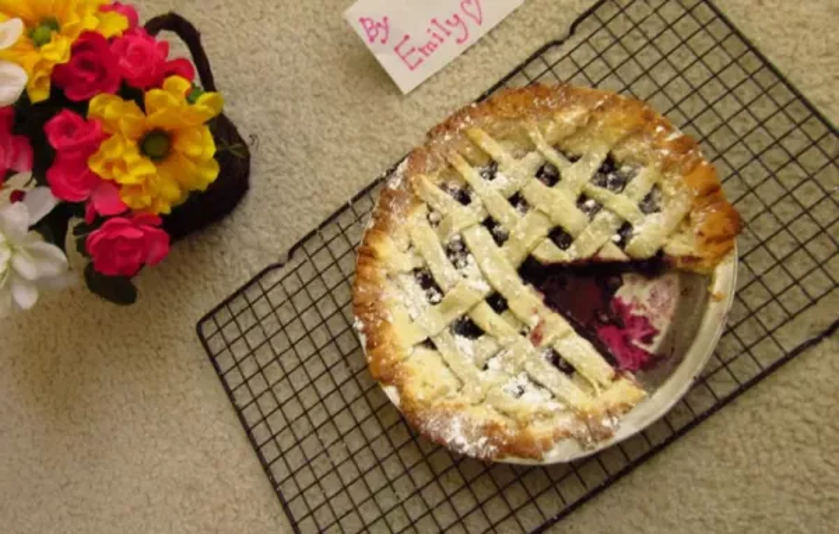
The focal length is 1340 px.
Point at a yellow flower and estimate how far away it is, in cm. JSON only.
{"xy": [157, 146], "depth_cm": 76.9}
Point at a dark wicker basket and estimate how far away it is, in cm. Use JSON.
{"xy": [221, 133], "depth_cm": 86.8}
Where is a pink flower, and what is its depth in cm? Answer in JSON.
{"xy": [77, 168], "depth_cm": 75.4}
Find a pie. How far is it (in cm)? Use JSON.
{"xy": [512, 253], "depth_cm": 80.0}
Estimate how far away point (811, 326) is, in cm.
79.0
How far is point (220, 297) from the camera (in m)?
0.913
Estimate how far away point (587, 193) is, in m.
0.797
